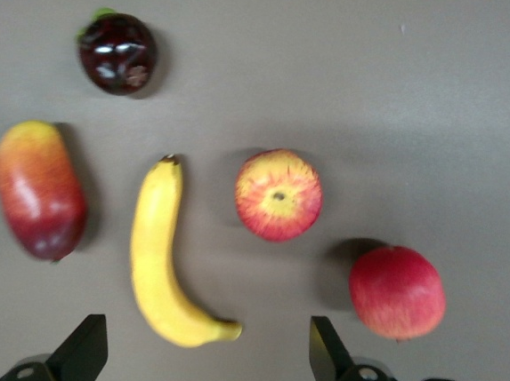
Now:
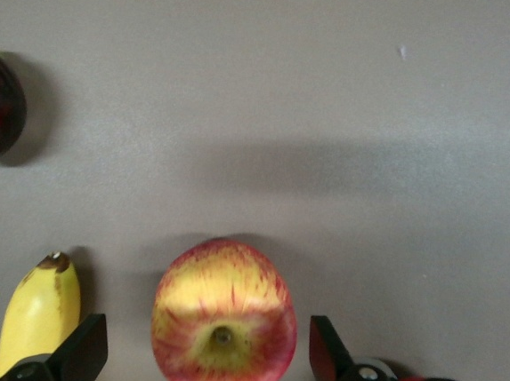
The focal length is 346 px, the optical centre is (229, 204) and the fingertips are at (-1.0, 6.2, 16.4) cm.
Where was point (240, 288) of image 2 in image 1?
[292, 167]
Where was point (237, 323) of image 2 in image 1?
[289, 188]
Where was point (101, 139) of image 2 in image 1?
[198, 82]
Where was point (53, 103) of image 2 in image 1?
[169, 57]
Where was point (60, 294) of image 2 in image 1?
[175, 178]
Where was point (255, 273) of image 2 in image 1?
[300, 161]
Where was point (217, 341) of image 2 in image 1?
[276, 200]
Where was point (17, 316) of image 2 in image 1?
[149, 190]
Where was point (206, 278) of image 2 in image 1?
[272, 162]
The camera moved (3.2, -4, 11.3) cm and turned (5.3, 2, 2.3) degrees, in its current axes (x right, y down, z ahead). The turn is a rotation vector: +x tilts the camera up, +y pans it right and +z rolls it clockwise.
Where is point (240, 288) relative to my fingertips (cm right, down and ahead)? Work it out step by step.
Match in image 1: (292, 167)
Lens distortion: small
With the camera's turn undone = (292, 167) rotated by (-5.3, -2, -2.3) degrees = (278, 197)
Parallax in y = 197 - 288 = -91 px
Pixels from centre = 197 - 204 = -7 px
Depth = (focal length * move down - pixels from centre * move ahead) / parallax = (346 * (-4) - (-7) * 11.3) / (-91) = (-1384 - (-79.1)) / (-91) = -1304.9 / (-91) = 14.3 cm
Right of the camera = (x - centre x) * depth / focal length = (240 - 229) * 14.3 / 346 = 0.5 cm
Down from the camera = (y - centre y) * depth / focal length = (288 - 204) * 14.3 / 346 = 3.5 cm
Offset = (right, down, depth) - fingertips = (0.5, 3.5, 14.3) - (-1.0, 6.2, 16.4) = (1.5, -2.7, -2.1) cm
Would the fingertips close on that exact spot? no
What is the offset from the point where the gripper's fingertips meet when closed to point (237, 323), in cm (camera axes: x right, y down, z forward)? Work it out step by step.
Match in image 1: (289, 188)
Lens distortion: small
With the camera's turn undone = (289, 188) rotated by (-5.3, -2, -2.3) degrees = (277, 218)
Parallax in y = 218 - 323 = -105 px
Pixels from centre = 218 - 204 = 14 px
Depth = (focal length * move down - pixels from centre * move ahead) / parallax = (346 * (-4) - 14 * 11.3) / (-105) = (-1384 - 158.2) / (-105) = -1542.2 / (-105) = 14.7 cm
Right of the camera = (x - centre x) * depth / focal length = (237 - 229) * 14.7 / 346 = 0.3 cm
Down from the camera = (y - centre y) * depth / focal length = (323 - 204) * 14.7 / 346 = 5.1 cm
Offset = (right, down, depth) - fingertips = (0.3, 5.1, 14.7) - (-1.0, 6.2, 16.4) = (1.3, -1.1, -1.7) cm
Would the fingertips close on that exact spot? maybe
